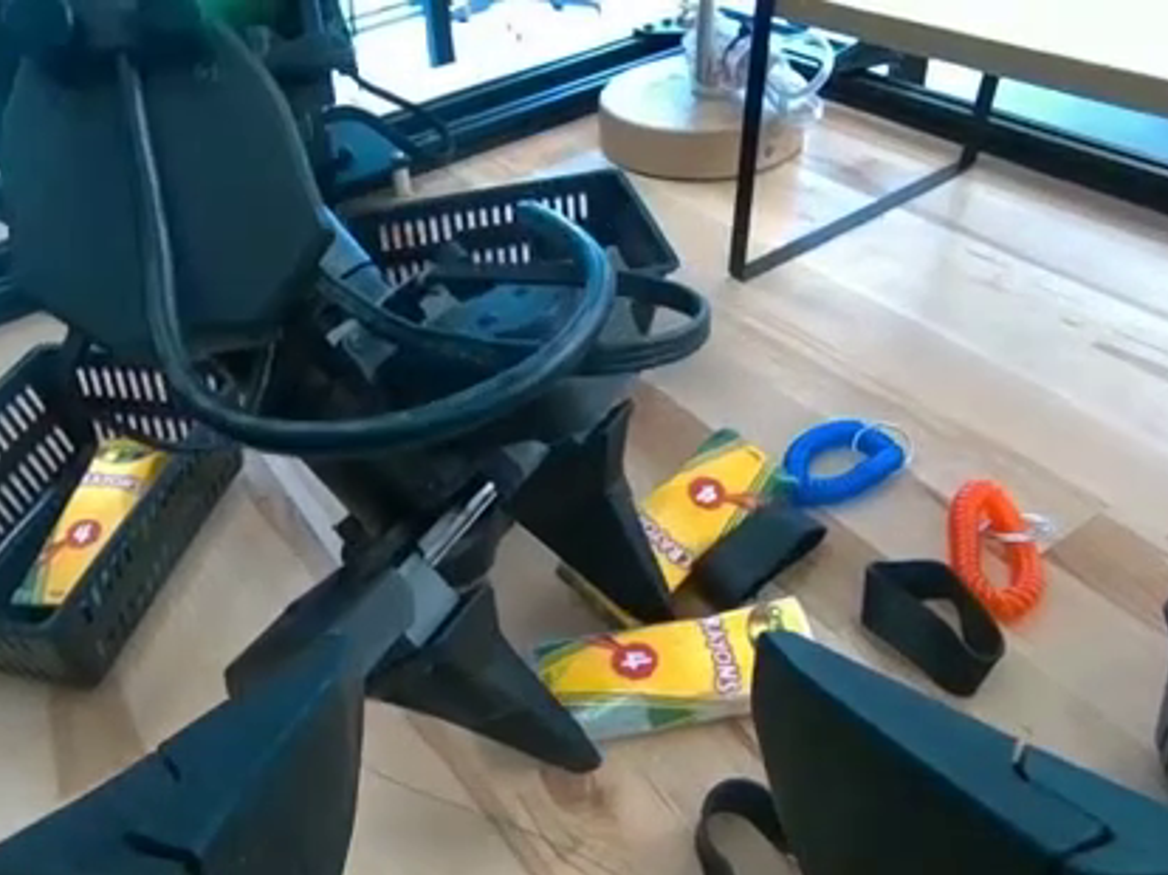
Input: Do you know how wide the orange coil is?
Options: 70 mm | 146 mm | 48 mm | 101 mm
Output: 48 mm
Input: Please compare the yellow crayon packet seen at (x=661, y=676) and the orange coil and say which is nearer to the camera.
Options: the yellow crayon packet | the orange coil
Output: the yellow crayon packet
